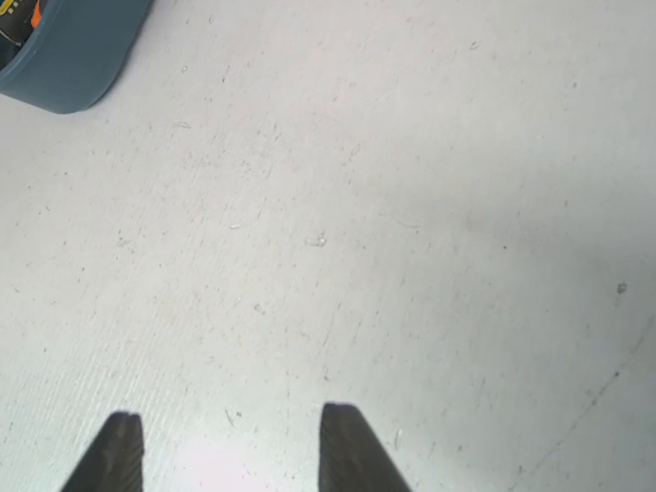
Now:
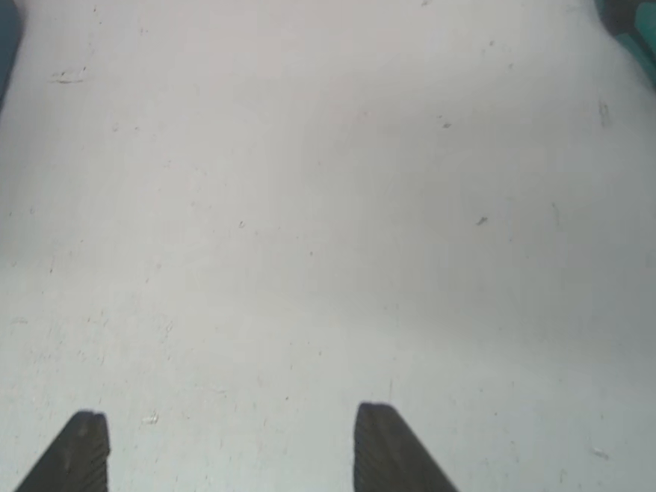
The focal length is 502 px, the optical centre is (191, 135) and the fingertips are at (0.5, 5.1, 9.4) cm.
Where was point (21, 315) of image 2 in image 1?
[185, 120]
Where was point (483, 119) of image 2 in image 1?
out of view
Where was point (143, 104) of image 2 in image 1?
out of view
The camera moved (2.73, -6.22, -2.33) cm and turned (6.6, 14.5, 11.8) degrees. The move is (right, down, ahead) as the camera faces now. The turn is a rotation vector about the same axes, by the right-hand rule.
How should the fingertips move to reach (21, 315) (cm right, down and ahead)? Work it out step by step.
Match in image 1: (185, 120)
Lens distortion: small, but non-square pixels can throw off triangulation
Depth ≈ 27.4 cm
Right of the camera ≈ -9.4 cm
Down from the camera ≈ 9.2 cm
Offset = (right, down, depth) - fingertips = (-9.4, 9.2, 27.4) - (0.5, 5.1, 9.4) = (-9.9, 4.1, 18.0) cm
Between the fingers? no
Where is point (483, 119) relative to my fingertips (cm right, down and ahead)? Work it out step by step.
Match in image 1: out of view, so can't triangulate
Depth ≈ 20.2 cm
Right of the camera = (x - centre x) * depth / focal length = (483 - 191) * 20.2 / 502 = 11.7 cm
Down from the camera = (y - centre y) * depth / focal length = (119 - 135) * 20.2 / 502 = -0.6 cm
Offset = (right, down, depth) - fingertips = (11.7, -0.6, 20.2) - (0.5, 5.1, 9.4) = (11.2, -5.7, 10.8) cm
Between the fingers? no
